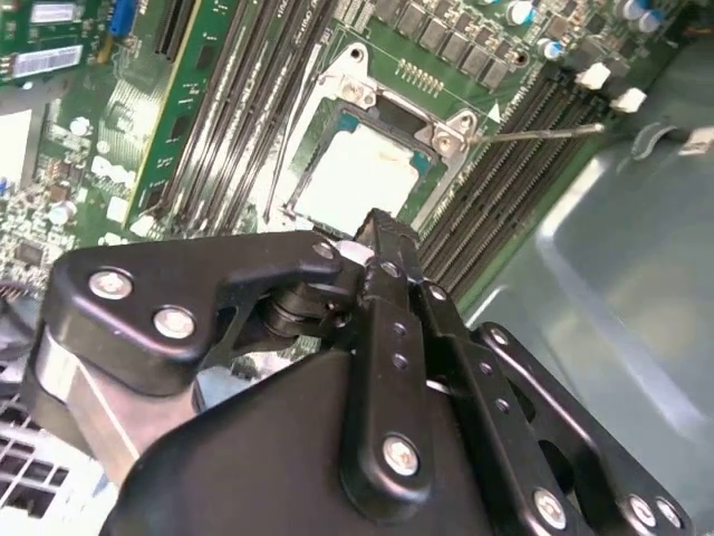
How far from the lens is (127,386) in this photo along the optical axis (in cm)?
6.6

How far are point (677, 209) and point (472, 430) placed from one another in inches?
5.32

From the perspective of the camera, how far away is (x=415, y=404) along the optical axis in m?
0.073

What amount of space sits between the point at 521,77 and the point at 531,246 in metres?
0.082

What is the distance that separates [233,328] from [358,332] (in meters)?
0.027

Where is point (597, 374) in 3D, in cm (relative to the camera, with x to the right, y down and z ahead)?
(8.9, 4.0, 16.1)

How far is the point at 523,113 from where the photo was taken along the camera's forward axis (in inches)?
7.68

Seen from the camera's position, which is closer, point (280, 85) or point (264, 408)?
point (264, 408)

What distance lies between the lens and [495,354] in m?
0.113

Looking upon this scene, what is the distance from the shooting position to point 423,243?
0.227 m

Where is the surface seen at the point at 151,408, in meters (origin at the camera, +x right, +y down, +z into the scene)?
(-0.030, 0.021, 0.066)

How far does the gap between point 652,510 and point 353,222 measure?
0.157 metres

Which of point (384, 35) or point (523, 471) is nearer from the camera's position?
point (523, 471)

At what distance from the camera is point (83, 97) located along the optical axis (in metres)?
0.187

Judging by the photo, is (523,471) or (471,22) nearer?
(523,471)

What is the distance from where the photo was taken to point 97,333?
0.207 ft

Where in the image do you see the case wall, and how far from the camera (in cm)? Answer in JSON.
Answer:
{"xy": [602, 279], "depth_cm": 17.8}

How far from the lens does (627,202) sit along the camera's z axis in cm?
18.4
